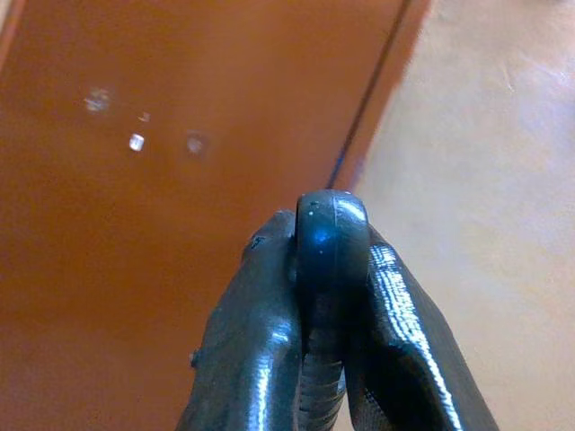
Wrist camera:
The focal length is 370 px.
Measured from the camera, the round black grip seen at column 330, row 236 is 2.6 in away.
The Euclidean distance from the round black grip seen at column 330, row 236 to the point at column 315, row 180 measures 22.9 in.
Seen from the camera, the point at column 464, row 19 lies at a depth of 22.3 in.
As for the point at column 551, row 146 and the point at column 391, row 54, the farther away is the point at column 391, row 54.
